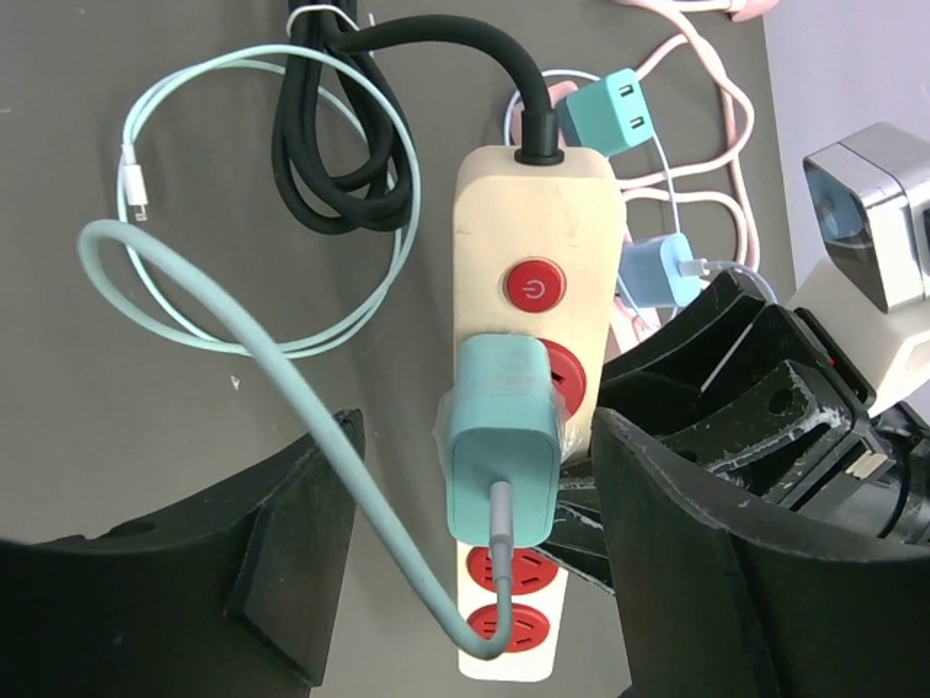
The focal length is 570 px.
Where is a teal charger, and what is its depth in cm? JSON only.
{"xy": [504, 420], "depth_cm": 13.6}
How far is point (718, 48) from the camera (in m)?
0.475
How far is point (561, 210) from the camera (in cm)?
14.1
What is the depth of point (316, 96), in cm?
26.1
